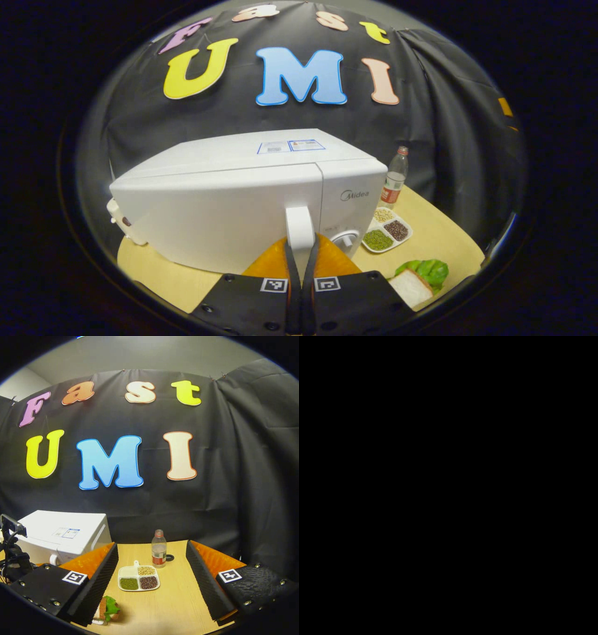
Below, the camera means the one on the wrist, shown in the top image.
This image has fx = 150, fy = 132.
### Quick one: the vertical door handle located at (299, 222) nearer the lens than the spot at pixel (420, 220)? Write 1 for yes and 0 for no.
1

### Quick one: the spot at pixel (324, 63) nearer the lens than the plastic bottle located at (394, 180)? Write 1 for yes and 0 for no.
0

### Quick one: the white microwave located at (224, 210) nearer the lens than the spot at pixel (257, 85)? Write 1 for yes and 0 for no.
1

